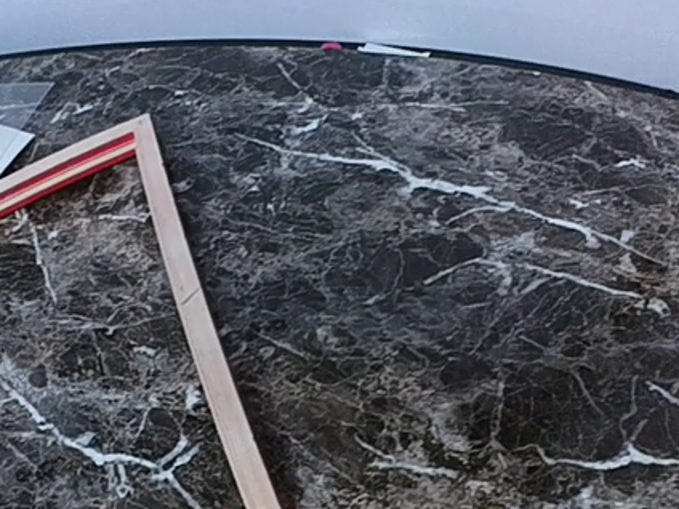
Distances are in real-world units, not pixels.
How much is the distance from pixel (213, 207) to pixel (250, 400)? roughly 5.7 in
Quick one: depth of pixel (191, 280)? Pixel (191, 280) sits about 12.9 in away.
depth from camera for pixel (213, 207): It's 15.1 in away.
